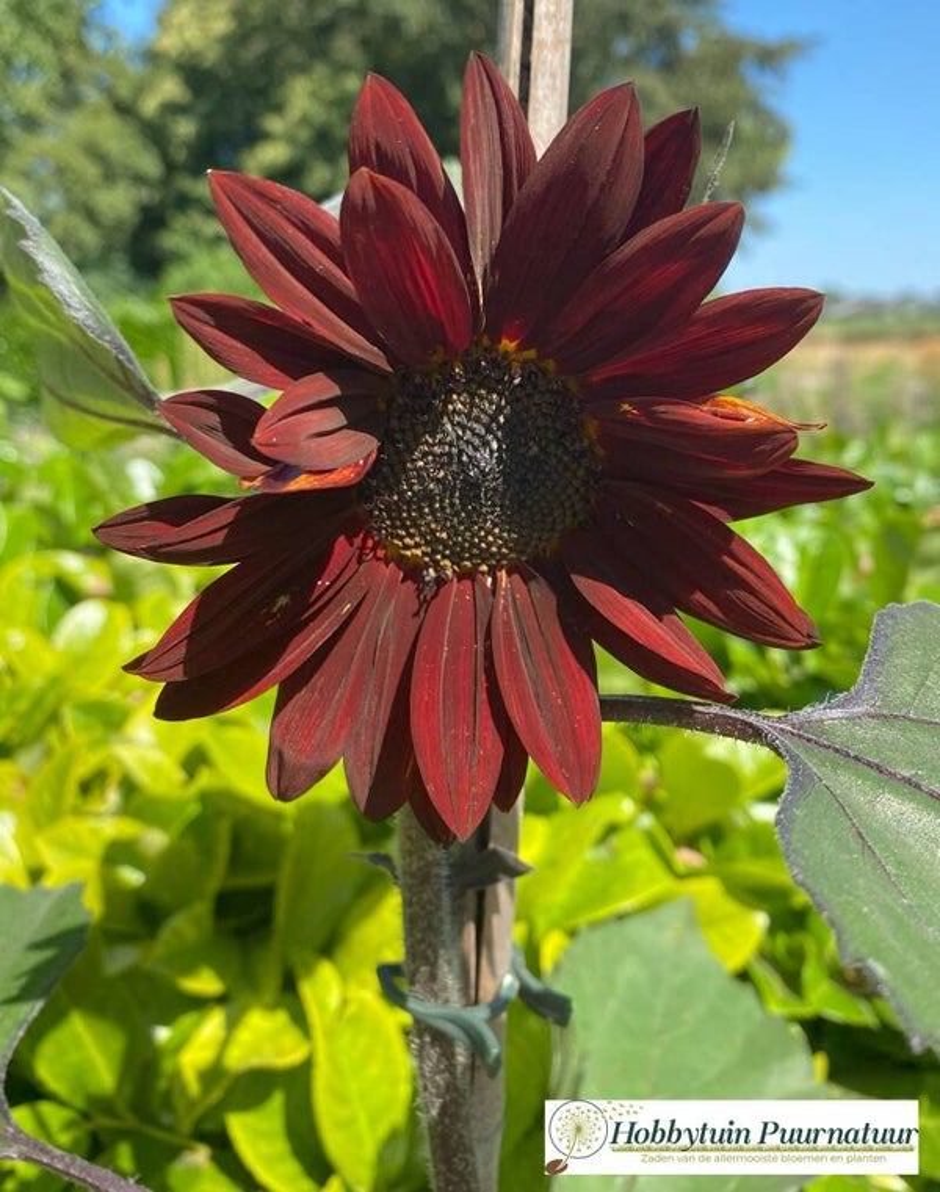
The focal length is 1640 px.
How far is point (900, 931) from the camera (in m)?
0.278
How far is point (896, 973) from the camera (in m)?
0.270
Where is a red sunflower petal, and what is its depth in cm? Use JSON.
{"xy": [567, 216], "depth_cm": 29.2}
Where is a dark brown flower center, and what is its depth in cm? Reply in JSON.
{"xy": [480, 464], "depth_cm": 31.9}
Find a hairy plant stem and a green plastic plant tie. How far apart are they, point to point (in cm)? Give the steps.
Hairy plant stem: at (439, 989), depth ≈ 36.3 cm
Green plastic plant tie: at (481, 1012), depth ≈ 36.1 cm
Difference in the image plane ≈ 1.1 cm
Depth difference = 36.3 - 36.1 = 0.2 cm
Straight-line distance = √(difference in the image plane² + depth difference²) = √(1.1² + 0.2²) = 1.1 cm
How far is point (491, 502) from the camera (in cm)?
31.9
